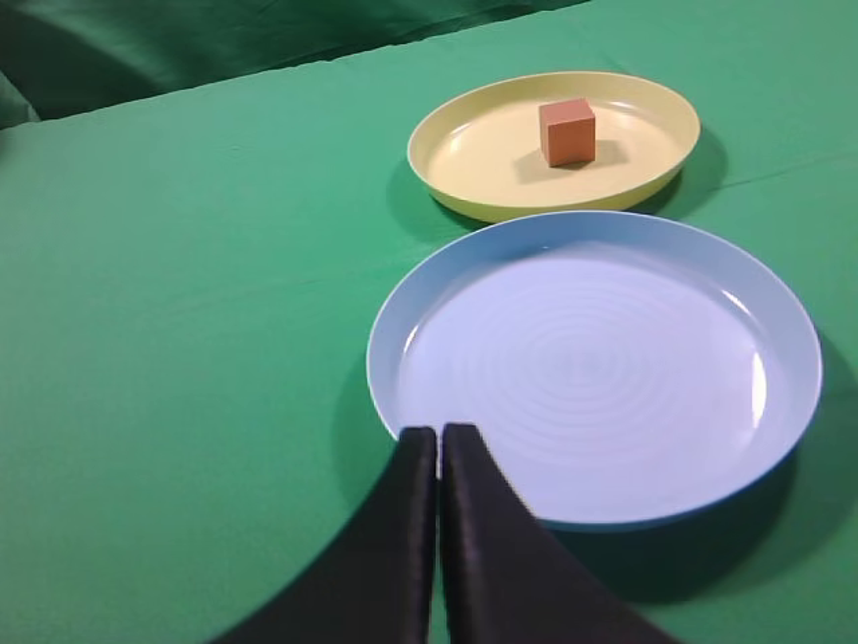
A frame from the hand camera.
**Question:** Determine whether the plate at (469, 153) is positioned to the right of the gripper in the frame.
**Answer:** yep

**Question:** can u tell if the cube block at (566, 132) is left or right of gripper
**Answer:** right

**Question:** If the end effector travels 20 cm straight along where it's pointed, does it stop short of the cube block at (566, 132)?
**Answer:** yep

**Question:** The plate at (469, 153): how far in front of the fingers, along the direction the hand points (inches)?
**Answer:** 15.8 in

